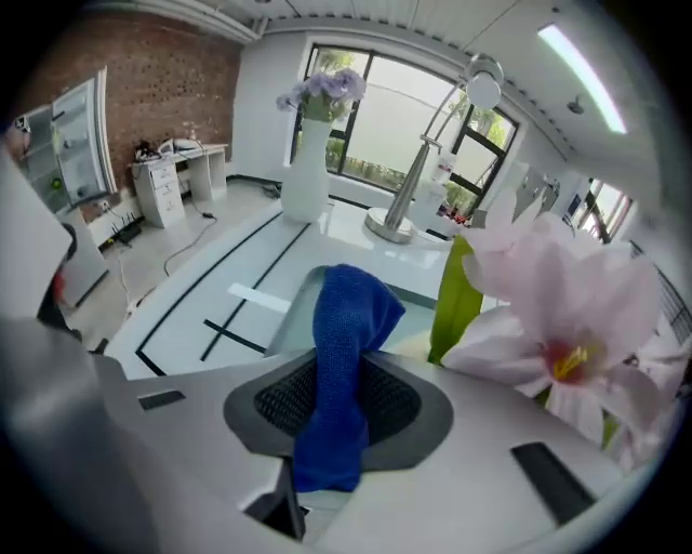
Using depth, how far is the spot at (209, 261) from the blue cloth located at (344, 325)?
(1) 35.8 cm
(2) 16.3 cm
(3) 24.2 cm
3
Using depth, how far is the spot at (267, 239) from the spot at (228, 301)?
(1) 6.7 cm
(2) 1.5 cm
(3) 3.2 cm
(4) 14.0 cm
4
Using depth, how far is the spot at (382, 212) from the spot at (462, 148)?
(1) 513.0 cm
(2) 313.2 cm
2
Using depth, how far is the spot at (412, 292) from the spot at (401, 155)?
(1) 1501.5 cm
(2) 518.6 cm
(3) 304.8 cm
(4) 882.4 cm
3
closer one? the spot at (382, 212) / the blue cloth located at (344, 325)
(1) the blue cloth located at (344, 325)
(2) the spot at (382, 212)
1
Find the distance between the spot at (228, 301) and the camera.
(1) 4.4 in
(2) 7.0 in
2
